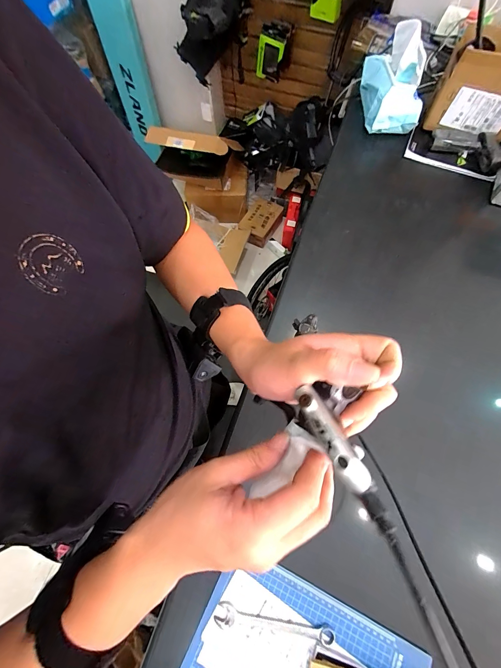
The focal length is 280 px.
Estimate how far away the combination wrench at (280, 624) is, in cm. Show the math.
Edge pixels: (213, 612), (332, 642)
Real span across the line of sight ≈ 17.9 cm
Span in the image = √((332 - 213)² + (642 - 612)²) = 123 px
Distance from the camera = focal length · real span / span in the image = 280 · 17.9 / 123 = 40.7 cm
